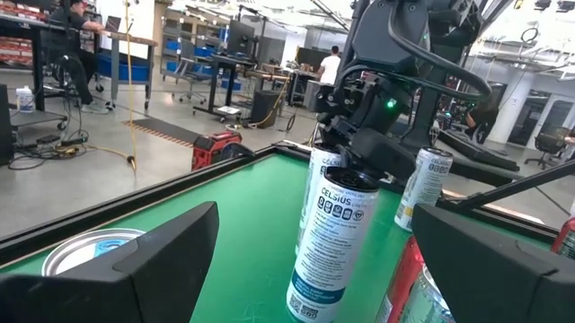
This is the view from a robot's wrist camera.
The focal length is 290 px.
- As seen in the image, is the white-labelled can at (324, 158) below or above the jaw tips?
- Above.
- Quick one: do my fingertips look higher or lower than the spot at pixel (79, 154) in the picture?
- Lower.
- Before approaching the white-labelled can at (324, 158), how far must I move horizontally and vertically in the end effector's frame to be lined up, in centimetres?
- Right by 2.3 centimetres / down by 3.7 centimetres.
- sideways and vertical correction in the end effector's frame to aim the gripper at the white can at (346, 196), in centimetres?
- Right by 3.6 centimetres / down by 5.3 centimetres.
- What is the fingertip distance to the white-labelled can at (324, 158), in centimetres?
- 18.0 centimetres.
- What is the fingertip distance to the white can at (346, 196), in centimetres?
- 13.8 centimetres.
